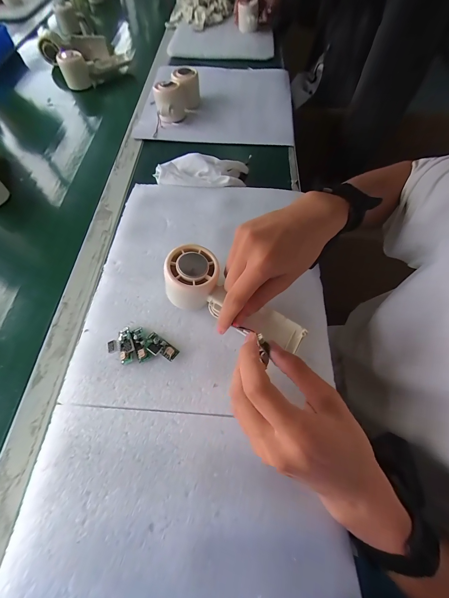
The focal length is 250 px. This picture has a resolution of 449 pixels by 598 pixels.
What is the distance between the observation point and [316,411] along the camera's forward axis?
0.183 m

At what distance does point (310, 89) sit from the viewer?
33.28 inches

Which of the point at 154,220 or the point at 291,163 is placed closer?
the point at 154,220

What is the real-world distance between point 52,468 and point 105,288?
18.4 cm

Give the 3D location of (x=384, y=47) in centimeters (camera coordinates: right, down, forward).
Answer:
(34.6, -54.5, 53.3)

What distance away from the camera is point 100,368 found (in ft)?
0.838

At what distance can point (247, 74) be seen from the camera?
624 millimetres

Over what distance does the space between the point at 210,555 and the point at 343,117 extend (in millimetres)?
1040

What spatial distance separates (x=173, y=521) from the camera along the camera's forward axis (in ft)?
0.664

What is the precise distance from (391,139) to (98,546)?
1.387 meters

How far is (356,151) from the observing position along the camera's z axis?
0.960 m

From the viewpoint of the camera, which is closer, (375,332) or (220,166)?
(375,332)

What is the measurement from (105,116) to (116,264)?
581mm

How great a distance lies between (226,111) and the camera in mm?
556

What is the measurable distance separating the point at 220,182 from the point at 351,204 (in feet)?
0.720

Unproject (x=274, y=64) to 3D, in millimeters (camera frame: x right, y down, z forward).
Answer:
(132, -624, 655)

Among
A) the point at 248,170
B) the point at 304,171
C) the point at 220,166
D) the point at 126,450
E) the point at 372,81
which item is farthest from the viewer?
the point at 304,171

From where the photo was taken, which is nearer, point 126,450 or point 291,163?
point 126,450

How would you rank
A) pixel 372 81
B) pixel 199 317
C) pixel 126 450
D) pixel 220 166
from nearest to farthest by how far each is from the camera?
pixel 126 450 < pixel 199 317 < pixel 220 166 < pixel 372 81

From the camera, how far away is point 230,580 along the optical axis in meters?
0.190

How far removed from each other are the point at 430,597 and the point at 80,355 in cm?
36.6

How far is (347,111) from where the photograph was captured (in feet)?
2.444

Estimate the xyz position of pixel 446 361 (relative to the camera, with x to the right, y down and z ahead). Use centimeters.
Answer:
(18.8, 5.3, 20.9)
